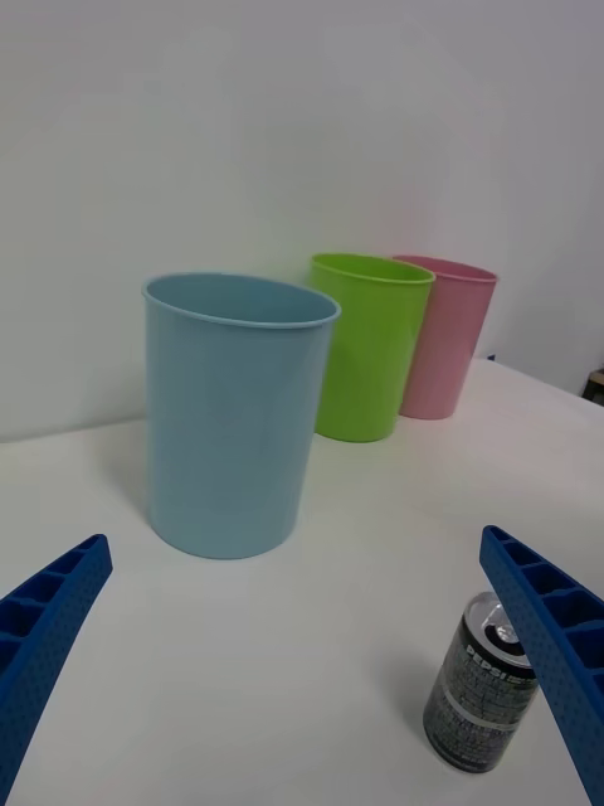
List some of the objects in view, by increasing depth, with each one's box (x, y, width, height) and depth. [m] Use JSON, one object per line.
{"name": "light blue bin", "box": [143, 273, 197, 286], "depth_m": 0.356}
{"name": "green bin", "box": [310, 253, 124, 189], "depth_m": 0.586}
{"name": "pink bin", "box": [395, 256, 103, 163], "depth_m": 0.688}

